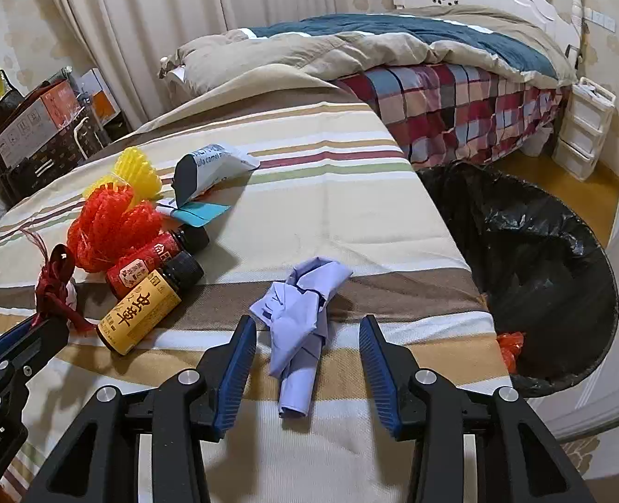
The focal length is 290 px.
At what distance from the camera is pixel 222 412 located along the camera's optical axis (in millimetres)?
66

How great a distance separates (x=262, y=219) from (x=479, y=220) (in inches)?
10.95

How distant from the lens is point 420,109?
522 millimetres

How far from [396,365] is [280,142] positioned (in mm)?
225

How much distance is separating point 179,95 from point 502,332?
1577 mm

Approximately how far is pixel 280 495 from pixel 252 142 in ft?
0.90

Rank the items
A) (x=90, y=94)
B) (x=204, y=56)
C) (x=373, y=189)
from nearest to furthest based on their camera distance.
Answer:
1. (x=373, y=189)
2. (x=204, y=56)
3. (x=90, y=94)

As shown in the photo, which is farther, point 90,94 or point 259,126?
point 90,94

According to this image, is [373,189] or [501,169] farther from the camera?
[501,169]

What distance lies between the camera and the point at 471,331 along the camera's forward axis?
115 millimetres

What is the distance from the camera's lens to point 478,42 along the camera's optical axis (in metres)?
0.54

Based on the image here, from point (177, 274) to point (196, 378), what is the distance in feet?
0.28

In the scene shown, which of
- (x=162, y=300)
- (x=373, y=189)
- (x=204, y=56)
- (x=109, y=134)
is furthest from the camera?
(x=109, y=134)

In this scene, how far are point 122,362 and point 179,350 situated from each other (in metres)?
0.04

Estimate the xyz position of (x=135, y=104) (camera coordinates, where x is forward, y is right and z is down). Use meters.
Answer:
(1.436, -1.136, -0.960)

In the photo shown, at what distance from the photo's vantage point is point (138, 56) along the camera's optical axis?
125.4 centimetres

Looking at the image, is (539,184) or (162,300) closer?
(162,300)

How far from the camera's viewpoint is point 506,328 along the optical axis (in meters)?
0.28

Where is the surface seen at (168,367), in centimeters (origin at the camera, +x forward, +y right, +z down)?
(12.4, -7.1, 5.9)

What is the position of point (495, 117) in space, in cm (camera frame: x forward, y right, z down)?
(69.6, 59.1, -42.7)

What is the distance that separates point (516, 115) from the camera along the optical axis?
0.76 m

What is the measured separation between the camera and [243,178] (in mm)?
222

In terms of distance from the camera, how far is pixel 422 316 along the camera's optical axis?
0.12 meters
